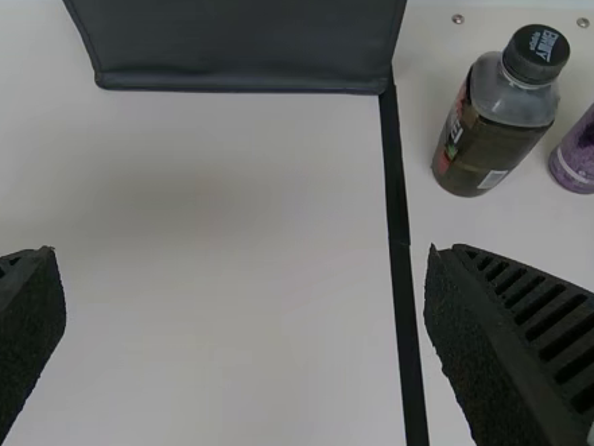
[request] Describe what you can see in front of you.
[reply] A capped bottle of dark liquid and a partly visible purple item sit on a white surface with a black strip and a black panel, with dark gripper fingers at both sides.
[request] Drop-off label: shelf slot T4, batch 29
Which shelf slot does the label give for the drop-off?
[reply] T4.
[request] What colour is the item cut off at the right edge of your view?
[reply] Purple.
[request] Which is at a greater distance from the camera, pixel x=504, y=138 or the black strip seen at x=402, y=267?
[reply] The black strip seen at x=402, y=267 lies farther out.
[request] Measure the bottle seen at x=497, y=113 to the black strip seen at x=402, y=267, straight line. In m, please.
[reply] Best guess: 0.151 meters.
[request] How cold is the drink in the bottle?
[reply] Can't tell from the photo.
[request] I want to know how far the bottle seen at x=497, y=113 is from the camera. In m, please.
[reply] I'd estimate 0.391 meters.
